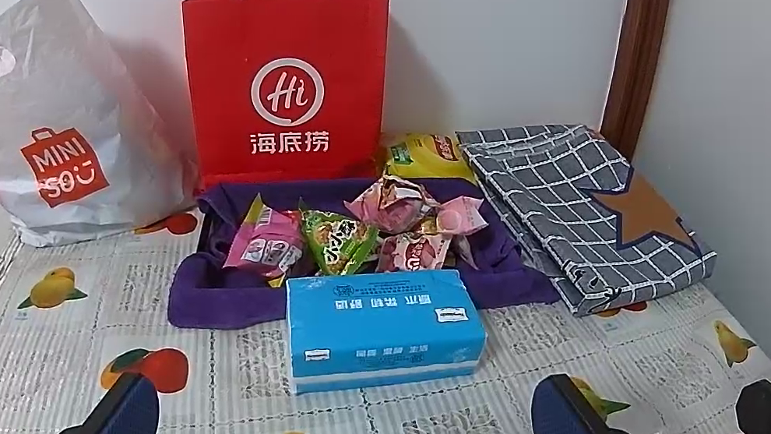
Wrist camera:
Which of the two, the blue box at (x=360, y=330) or the white plastic bag at (x=61, y=137), is physically smaller?

The blue box.

Using the yellow packet as the anchor, say whether the red bag at (x=286, y=63) is right or left of it in the image.

Left.

Does sliding the yellow packet across to the blue box at (x=360, y=330) bring it closer to the camera or take it farther from the camera?

Closer.

In the image, to move the red bag at (x=286, y=63) to the white plastic bag at (x=61, y=137), is the direction down or up?

Down.

The blue box at (x=360, y=330) is where the white plastic bag at (x=61, y=137) has to end up. Which way does it move, left or right?

Right.

